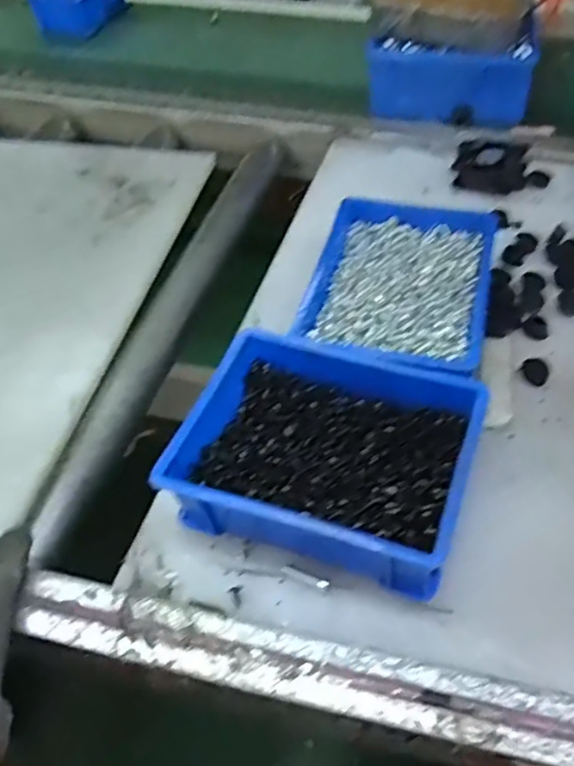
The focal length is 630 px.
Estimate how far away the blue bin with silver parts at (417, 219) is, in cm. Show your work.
Endpoints: (311, 274), (488, 298)
Real span ~ 15.5 cm
Span in pixels = sqrt((488 - 311)**2 + (298 - 274)**2) = 179 px
Depth = focal length * real span / span in pixels = 630 * 15.5 / 179 = 54.6 cm
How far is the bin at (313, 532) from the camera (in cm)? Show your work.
Endpoints: (156, 461), (450, 549)
Real span ~ 21.9 cm
Span in pixels = sqrt((450 - 156)**2 + (549 - 461)**2) = 307 px
Depth = focal length * real span / span in pixels = 630 * 21.9 / 307 = 44.9 cm
